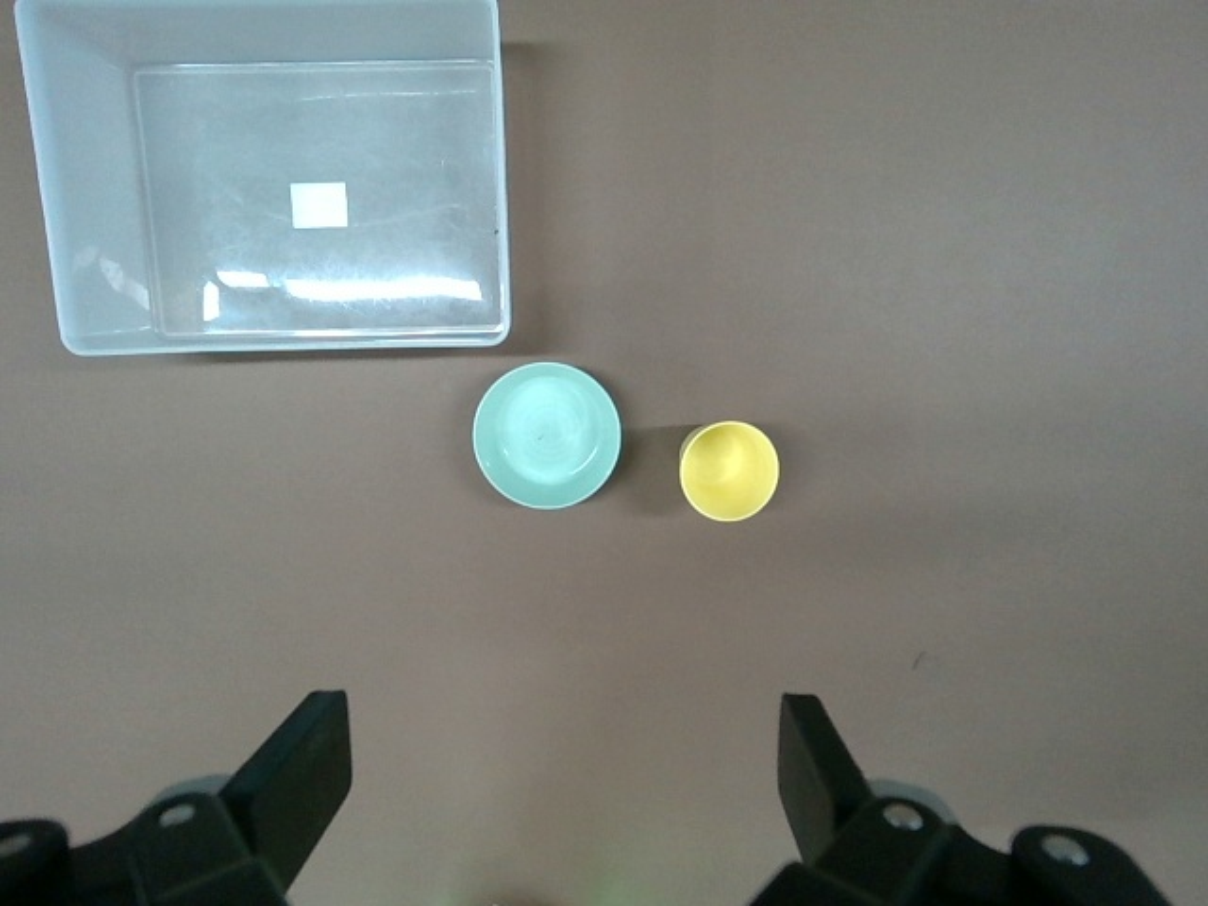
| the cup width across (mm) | 83 |
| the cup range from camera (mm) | 622 |
